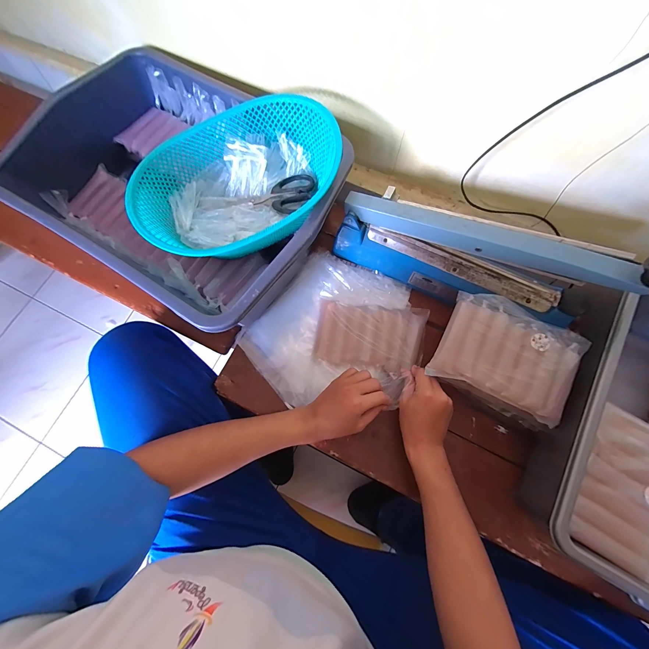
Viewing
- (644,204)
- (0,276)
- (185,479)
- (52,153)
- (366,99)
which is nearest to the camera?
(185,479)

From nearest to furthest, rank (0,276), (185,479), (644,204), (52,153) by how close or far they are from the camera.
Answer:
(185,479) → (644,204) → (52,153) → (0,276)

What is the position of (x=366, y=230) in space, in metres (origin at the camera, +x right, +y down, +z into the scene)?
(0.070, -0.156, 0.471)

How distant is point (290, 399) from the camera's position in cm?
47.0

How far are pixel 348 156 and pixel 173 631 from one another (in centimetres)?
53.7

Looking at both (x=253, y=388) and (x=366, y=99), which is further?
(x=366, y=99)

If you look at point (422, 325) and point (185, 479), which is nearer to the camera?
point (185, 479)

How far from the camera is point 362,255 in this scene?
0.515m

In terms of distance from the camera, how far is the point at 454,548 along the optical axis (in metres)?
0.335

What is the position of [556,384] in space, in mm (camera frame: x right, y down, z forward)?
(320, 83, 393)

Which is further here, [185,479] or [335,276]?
[335,276]

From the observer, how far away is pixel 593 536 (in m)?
0.342

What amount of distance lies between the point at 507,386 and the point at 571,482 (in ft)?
0.399

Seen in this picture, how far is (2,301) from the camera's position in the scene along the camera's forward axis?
86.2cm

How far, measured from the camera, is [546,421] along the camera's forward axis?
0.389 meters

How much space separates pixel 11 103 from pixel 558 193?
1290 millimetres

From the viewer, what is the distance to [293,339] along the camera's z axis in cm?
51.0

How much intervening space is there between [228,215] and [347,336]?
27.5 centimetres

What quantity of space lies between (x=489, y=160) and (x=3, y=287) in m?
1.322

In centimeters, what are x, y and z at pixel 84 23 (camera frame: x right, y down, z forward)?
(-47.2, -59.2, 55.9)

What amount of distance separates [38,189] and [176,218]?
0.260 meters

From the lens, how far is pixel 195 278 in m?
0.470

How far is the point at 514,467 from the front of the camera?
446 millimetres
